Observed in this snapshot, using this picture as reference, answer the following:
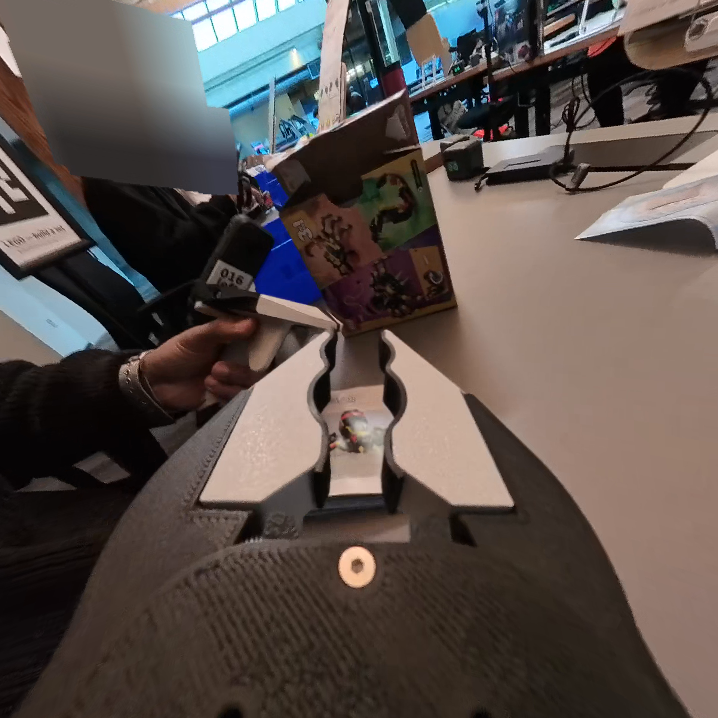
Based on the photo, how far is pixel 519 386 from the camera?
0.234 meters

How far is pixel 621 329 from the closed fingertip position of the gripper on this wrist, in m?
0.222

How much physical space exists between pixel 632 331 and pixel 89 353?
502mm

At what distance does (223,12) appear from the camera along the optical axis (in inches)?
187.44

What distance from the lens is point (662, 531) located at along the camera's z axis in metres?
0.147

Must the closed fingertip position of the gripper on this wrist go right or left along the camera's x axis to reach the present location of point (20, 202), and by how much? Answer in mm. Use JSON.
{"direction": "left", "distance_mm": 692}

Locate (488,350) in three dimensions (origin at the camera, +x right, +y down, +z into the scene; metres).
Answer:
(0.117, -0.007, 0.273)

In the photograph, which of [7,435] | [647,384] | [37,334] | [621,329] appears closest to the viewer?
[647,384]

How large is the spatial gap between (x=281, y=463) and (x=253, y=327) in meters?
0.186

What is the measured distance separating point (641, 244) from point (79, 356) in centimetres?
58.0

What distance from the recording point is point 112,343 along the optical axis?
137.50 inches

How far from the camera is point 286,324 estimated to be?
22.6 cm

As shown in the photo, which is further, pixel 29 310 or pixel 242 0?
pixel 242 0

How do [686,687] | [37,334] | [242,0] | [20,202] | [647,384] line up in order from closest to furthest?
[686,687]
[647,384]
[20,202]
[37,334]
[242,0]

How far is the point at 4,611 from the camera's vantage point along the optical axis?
154mm

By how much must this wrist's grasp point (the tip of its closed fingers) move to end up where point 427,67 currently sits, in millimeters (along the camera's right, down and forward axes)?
(557, -2352, 2293)

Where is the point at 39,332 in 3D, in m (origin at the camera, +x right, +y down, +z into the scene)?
(-3.405, -0.281, 3.213)

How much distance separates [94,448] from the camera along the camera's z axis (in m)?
0.321

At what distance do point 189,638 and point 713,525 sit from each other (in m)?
0.218

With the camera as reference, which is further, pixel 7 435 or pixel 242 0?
pixel 242 0

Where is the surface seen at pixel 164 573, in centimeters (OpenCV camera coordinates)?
(-3.4, 3.7, 5.2)

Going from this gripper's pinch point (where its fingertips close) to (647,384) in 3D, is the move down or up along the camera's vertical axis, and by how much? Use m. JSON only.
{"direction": "down", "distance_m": 0.032}

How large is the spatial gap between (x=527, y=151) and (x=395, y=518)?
0.758 m

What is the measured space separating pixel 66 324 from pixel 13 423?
4487 millimetres

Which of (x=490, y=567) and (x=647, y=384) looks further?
(x=647, y=384)

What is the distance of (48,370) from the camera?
0.302 m

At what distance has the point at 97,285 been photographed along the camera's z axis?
838 mm
